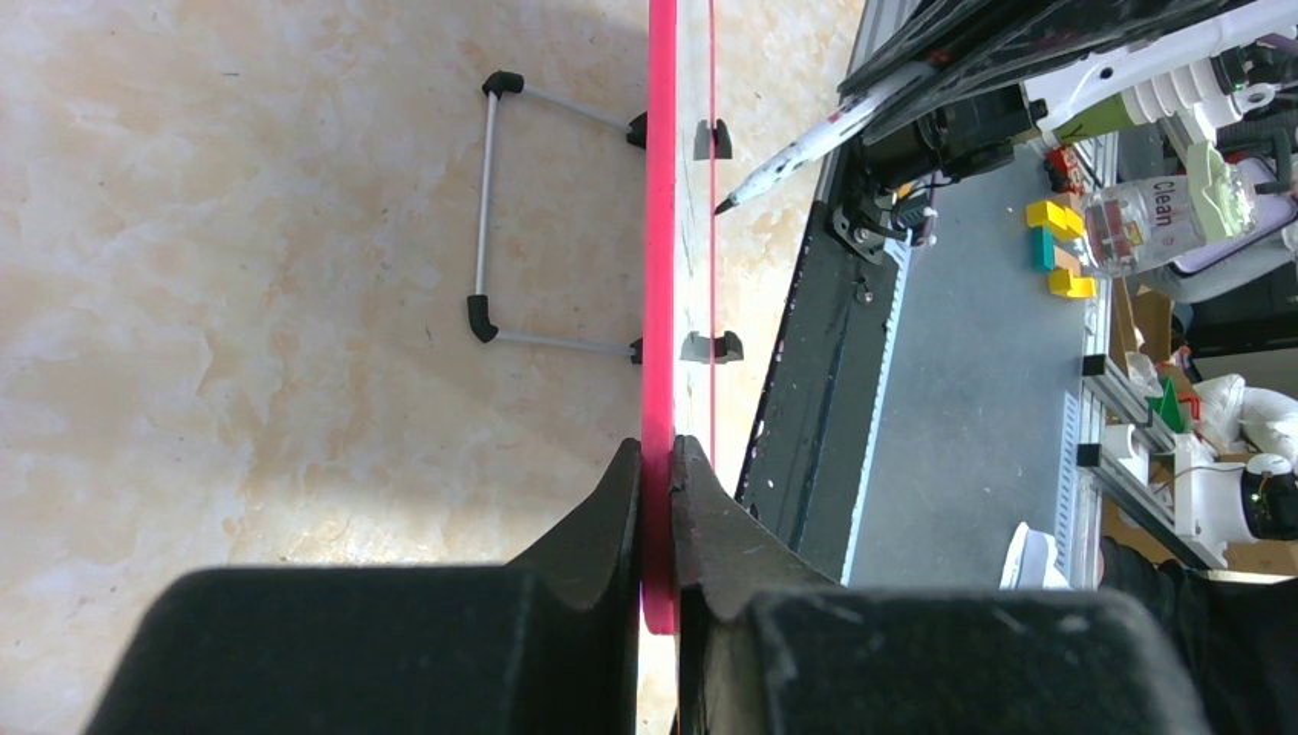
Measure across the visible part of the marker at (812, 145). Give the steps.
Actual size: about 7.0 cm
Edge pixels: (731, 209), (918, 63)
Size in pixels = sqrt((918 - 731)^2 + (209 - 63)^2) = 237 px
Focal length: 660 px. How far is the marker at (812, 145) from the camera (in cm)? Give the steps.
Depth = focal length * actual size / size in pixels = 660 * 7.0 / 237 = 19.5 cm
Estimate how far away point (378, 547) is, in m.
0.310
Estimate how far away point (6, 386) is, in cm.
24.0
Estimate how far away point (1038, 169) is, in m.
0.849
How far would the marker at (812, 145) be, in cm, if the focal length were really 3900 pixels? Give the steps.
Depth = focal length * actual size / size in pixels = 3900 * 7.0 / 237 = 115.2 cm
